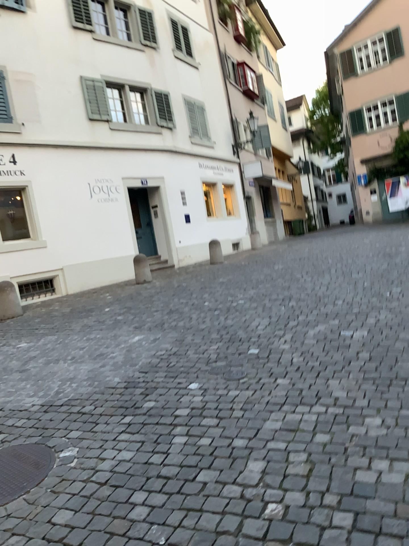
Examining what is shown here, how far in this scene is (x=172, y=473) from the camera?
2.46 m

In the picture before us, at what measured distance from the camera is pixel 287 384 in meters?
3.33

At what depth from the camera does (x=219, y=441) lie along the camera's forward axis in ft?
8.84

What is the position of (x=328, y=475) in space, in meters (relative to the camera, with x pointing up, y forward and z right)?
(-1.01, 2.21, 0.60)

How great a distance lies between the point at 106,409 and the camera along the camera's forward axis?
3453mm

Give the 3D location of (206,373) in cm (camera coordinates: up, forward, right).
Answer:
(-89, 381, 3)

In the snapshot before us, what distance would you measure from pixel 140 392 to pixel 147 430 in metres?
0.68

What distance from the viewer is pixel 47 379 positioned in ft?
14.1

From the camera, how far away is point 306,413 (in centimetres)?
284

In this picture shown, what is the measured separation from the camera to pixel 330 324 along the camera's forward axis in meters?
4.25

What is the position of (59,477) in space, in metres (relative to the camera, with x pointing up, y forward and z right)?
(-1.21, 2.62, -0.83)

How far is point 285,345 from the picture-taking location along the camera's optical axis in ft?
13.1

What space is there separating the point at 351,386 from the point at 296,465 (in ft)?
3.12

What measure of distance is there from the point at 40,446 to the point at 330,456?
6.23 feet

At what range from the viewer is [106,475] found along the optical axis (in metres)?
2.56

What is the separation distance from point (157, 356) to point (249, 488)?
2.35 m
